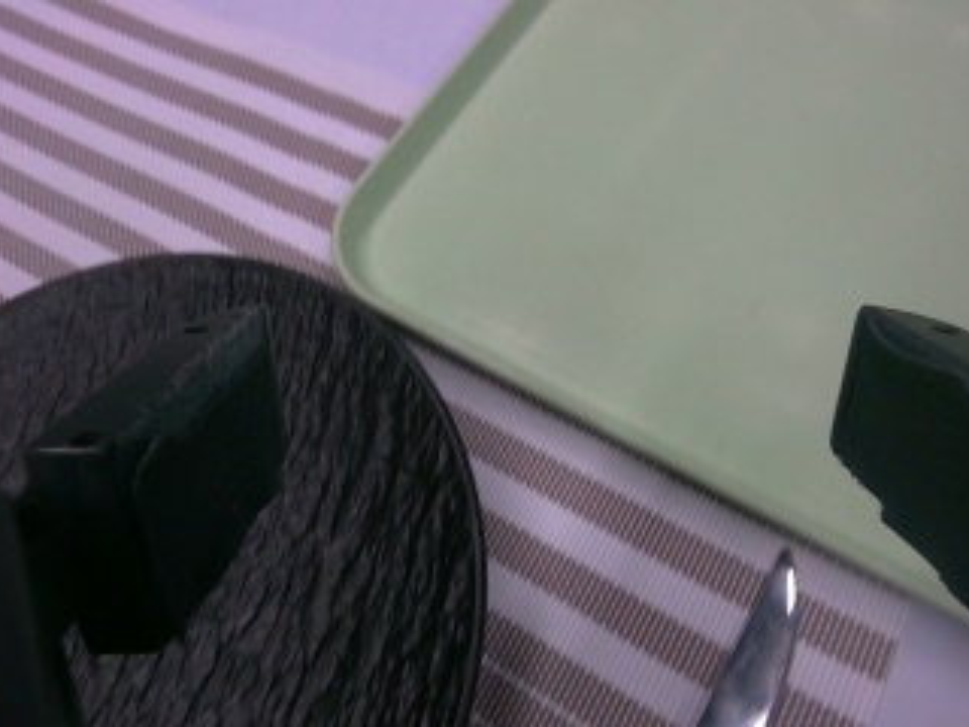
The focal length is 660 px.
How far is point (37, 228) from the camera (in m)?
0.253
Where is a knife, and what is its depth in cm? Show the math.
Position in the image: (749, 680)
Edge pixels: (740, 636), (791, 657)
Size in the image = √((791 - 740)² + (657 - 636)²) = 55 px
Physical size ≈ 1.3 cm
Distance from the camera = focal length · physical size / size in the image = 660 · 1.3 / 55 = 15.6 cm
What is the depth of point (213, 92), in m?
0.276
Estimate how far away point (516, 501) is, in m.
0.192
